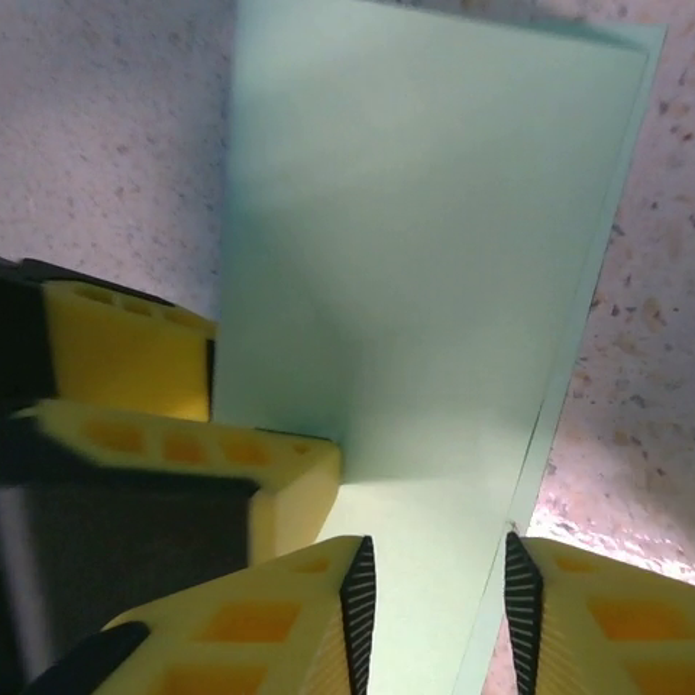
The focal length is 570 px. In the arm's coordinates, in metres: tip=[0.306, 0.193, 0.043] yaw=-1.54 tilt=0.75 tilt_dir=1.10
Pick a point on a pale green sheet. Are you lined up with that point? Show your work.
Pale green sheet: pixel (427, 173)
Going straight down, the gripper lands at: (538, 504)
Offset right in the picture ≈ -0.024 m
Offset up in the picture ≈ 0.070 m
Picture right, in the arm's axes = (cos(yaw), sin(yaw)) = (cos(-1.54), sin(-1.54)) = (0.031, -1.000)
Picture up, in the arm's axes = (-sin(yaw), cos(yaw)) = (1.000, 0.031)
Move = offset right × picture right + offset up × picture up = -0.024 × (0.031, -1.000) + 0.070 × (1.000, 0.031) = (0.069, 0.026) m
New position = tip + move = (0.306, 0.193) + (0.069, 0.026) = (0.375, 0.219) m
Length of the move = √(0.069² + 0.026²) = 0.074 m
Lined up (within 0.02 m)? 0.074 ≥ 0.02, so no
